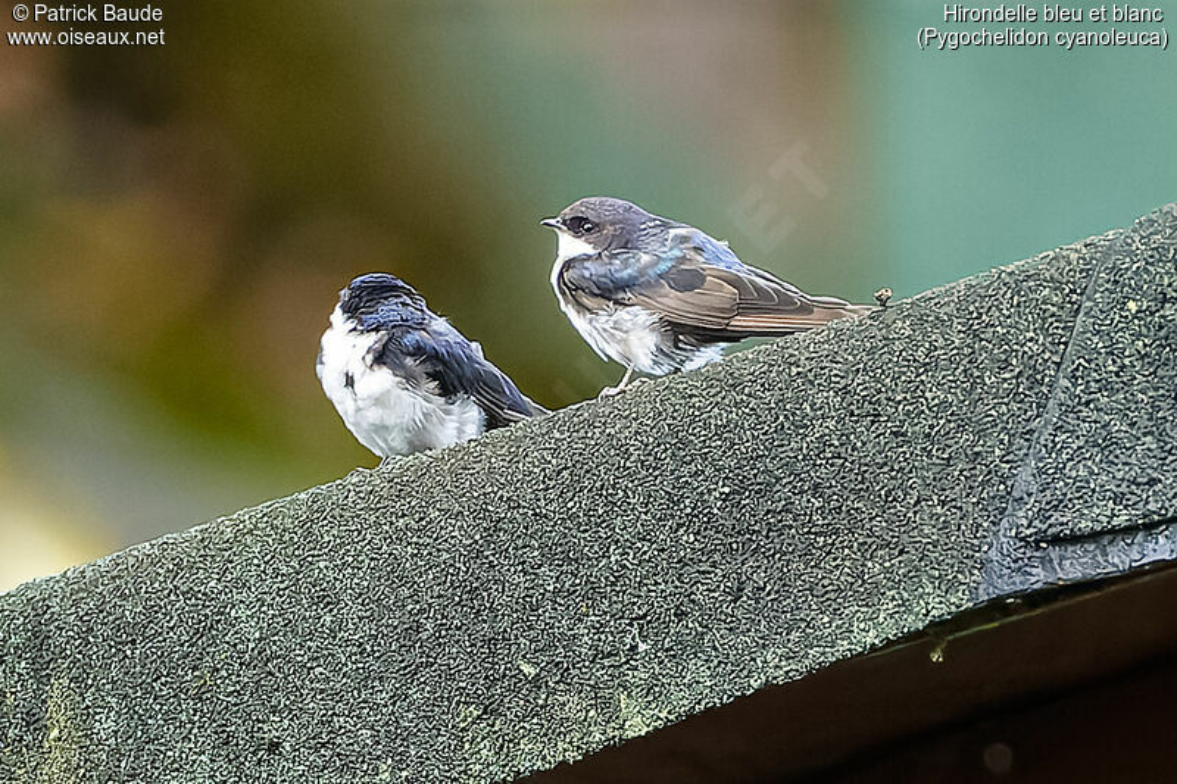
Looking at this photo, what's the depth of the bird @ (667, 291) (millimeters)? A rough figure will do.
523 mm
